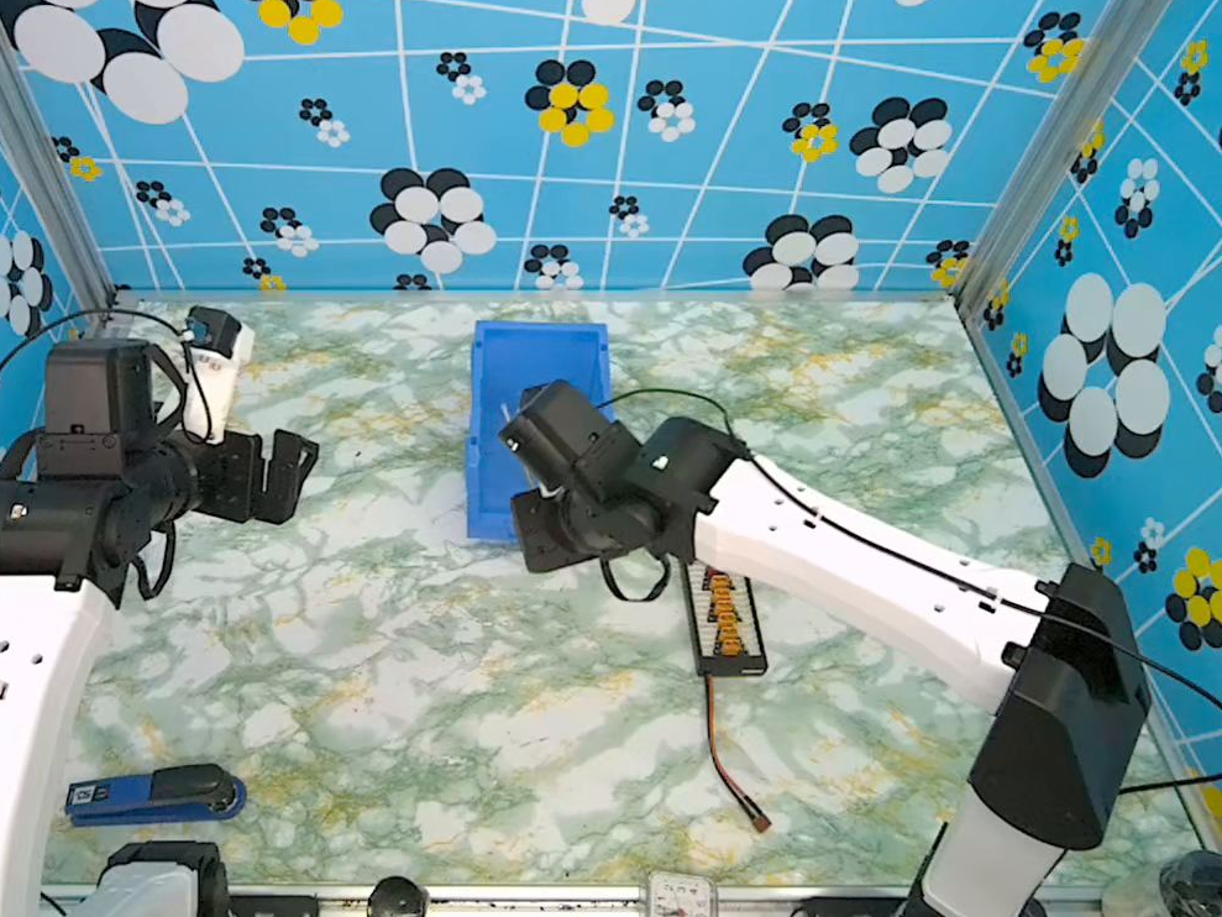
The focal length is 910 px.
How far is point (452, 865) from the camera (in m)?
0.796
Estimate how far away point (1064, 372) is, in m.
1.067
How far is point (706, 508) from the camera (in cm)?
54.1
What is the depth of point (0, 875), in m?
0.397
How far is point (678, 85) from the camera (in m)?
1.034
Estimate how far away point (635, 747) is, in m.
0.854
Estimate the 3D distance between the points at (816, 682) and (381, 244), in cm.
73.6
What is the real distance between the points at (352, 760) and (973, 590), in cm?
58.5
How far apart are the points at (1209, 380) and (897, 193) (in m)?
0.391
